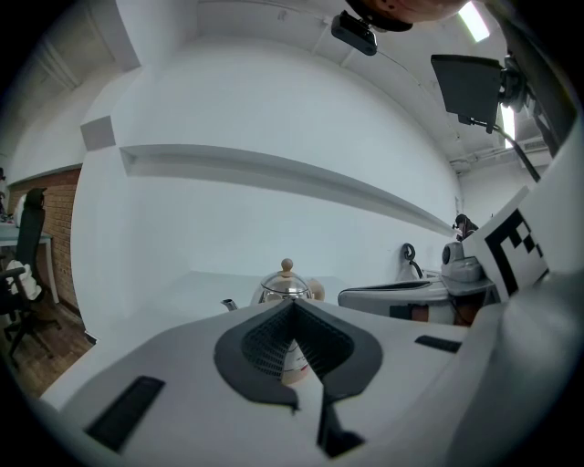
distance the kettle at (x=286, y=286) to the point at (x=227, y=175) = 80.7 cm
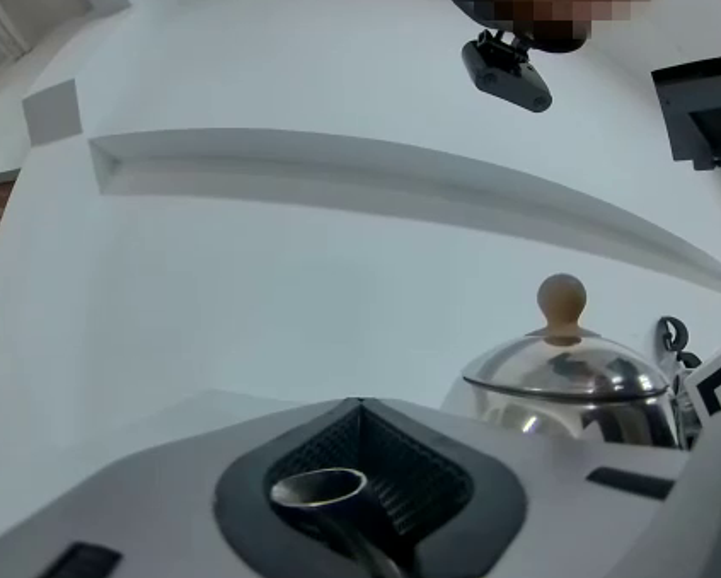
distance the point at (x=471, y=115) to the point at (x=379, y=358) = 81.2 cm
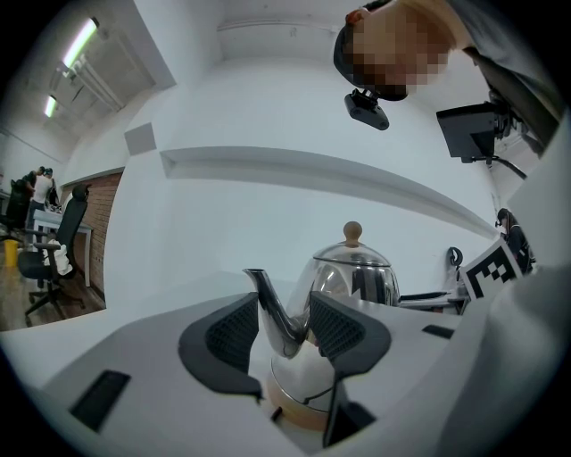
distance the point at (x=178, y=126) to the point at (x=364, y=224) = 149.1 cm
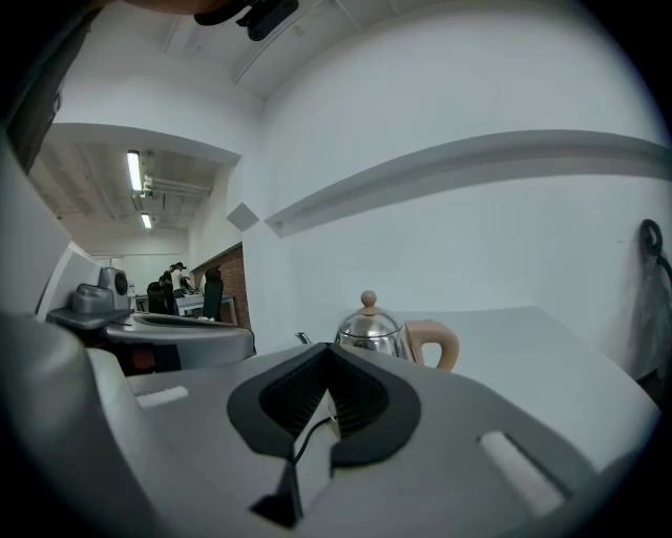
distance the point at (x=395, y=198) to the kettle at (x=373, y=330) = 76.5 cm
